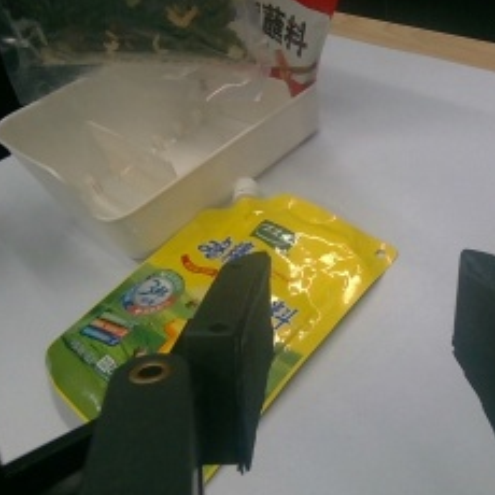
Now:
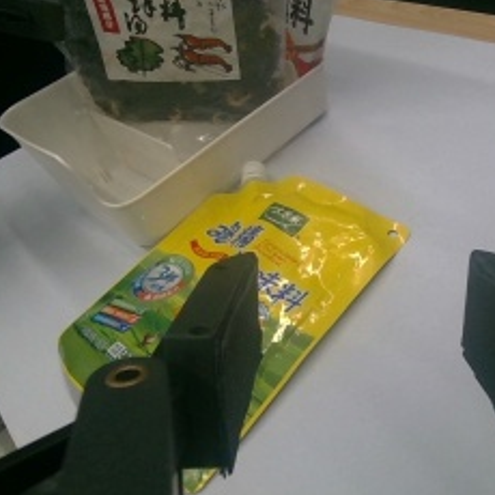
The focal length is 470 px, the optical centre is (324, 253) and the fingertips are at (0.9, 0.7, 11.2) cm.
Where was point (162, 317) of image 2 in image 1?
[152, 332]
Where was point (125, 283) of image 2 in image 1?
[115, 296]
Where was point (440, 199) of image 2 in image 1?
[426, 220]
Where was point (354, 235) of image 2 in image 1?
[343, 254]
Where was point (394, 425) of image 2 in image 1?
[382, 439]
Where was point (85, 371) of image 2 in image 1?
[72, 384]
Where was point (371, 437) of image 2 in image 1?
[359, 452]
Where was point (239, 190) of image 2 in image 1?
[231, 206]
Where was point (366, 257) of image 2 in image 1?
[355, 276]
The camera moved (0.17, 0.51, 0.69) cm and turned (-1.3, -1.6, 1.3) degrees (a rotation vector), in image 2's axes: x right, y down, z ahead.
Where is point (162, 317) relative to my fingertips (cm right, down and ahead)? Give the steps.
Match in image 1: (152, 332)
Lens distortion: small
With the camera's turn undone = (152, 332) rotated by (1.3, 1.6, -1.3) degrees = (169, 324)
Parallax in x = 169 - 162 = 7 px, too small to triangulate
Depth by eye ≈ 27.7 cm
Right of the camera = (x - centre x) * depth / focal length = (162 - 324) * 27.7 / 470 = -9.5 cm
Down from the camera = (y - centre y) * depth / focal length = (317 - 253) * 27.7 / 470 = 3.8 cm
Offset = (right, down, depth) - fingertips = (-9.5, 3.8, 27.7) - (0.9, 0.7, 11.2) = (-10.4, 3.1, 16.5) cm
Between the fingers? no
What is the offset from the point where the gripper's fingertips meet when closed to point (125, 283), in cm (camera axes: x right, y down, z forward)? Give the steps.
Match in image 1: (115, 296)
Lens distortion: small
With the camera's turn undone = (115, 296) rotated by (1.3, 1.6, -1.3) degrees = (132, 289)
Parallax in x = 132 - 125 = 7 px, too small to triangulate
Depth by eye ≈ 31.3 cm
Right of the camera = (x - centre x) * depth / focal length = (125 - 324) * 31.3 / 470 = -13.3 cm
Down from the camera = (y - centre y) * depth / focal length = (283 - 253) * 31.3 / 470 = 2.0 cm
Offset = (right, down, depth) - fingertips = (-13.3, 2.0, 31.3) - (0.9, 0.7, 11.2) = (-14.2, 1.3, 20.1) cm
Between the fingers? no
